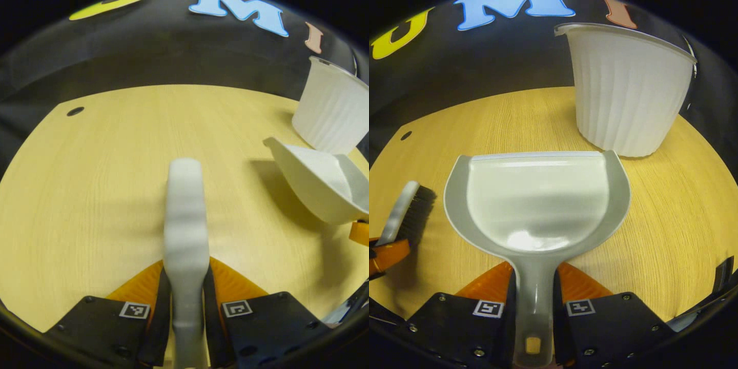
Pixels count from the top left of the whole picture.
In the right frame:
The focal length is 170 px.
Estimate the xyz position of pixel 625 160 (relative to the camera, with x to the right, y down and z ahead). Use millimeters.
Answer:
(121, -45, 255)

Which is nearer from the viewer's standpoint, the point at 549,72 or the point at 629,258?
the point at 629,258

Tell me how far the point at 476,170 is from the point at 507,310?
0.18 m

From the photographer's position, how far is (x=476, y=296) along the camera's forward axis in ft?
0.22

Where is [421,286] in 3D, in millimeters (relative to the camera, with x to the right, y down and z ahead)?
(-179, 166, 128)

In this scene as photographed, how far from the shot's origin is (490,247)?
0.437 ft

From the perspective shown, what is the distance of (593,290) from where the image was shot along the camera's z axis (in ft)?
0.28

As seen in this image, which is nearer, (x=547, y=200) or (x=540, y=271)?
(x=540, y=271)

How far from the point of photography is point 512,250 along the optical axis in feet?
0.48

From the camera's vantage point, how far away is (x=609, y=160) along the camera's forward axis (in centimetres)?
19.9

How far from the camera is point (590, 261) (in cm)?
16.6

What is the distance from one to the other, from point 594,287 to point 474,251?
0.15m

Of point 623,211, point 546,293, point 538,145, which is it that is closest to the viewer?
point 546,293

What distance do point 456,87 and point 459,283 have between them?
53.0 cm

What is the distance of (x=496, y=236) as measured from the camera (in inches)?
6.04

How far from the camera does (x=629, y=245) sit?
17.6cm

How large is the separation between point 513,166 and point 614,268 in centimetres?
18.6
